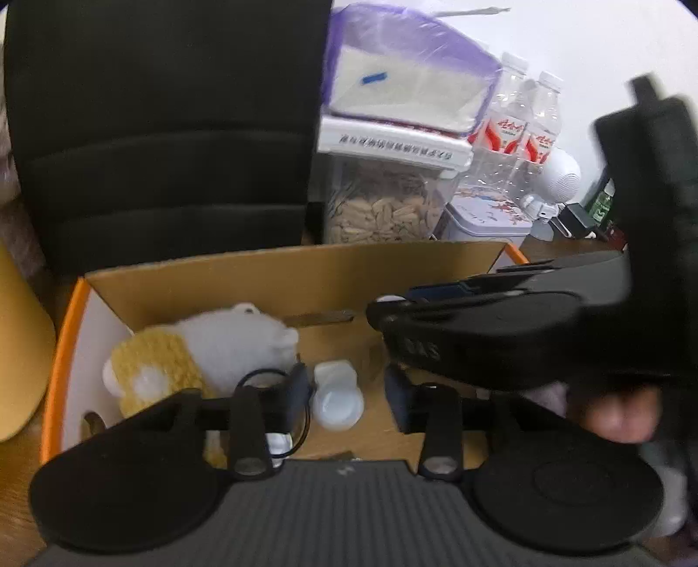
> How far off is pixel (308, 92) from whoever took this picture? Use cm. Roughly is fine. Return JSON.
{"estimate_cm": 18}
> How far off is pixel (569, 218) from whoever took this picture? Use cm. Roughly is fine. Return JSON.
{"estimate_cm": 43}
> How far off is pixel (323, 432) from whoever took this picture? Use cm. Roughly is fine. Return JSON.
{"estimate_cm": 19}
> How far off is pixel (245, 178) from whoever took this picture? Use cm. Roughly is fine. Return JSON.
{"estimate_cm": 21}
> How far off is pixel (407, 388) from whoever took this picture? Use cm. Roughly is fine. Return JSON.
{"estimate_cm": 10}
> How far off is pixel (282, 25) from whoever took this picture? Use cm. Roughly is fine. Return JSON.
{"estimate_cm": 14}
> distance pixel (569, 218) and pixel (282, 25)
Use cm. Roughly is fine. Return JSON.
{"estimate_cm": 49}
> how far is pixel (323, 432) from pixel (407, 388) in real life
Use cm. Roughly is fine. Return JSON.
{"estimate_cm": 10}
